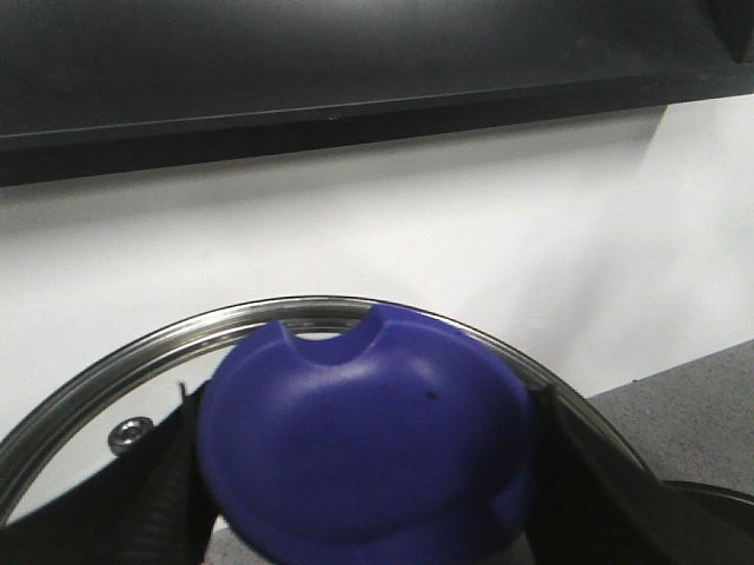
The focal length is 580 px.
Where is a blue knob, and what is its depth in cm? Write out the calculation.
Location: (368, 446)
Opposite edges: (198, 434), (531, 434)
Span in pixels = 531 - 198 = 333 px
Real span ≈ 5.4 cm
Depth = focal length * real span / span in pixels = 580 * 5.4 / 333 = 9.4 cm
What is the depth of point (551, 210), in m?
0.453
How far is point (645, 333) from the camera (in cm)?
57.0
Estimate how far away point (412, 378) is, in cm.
10.2
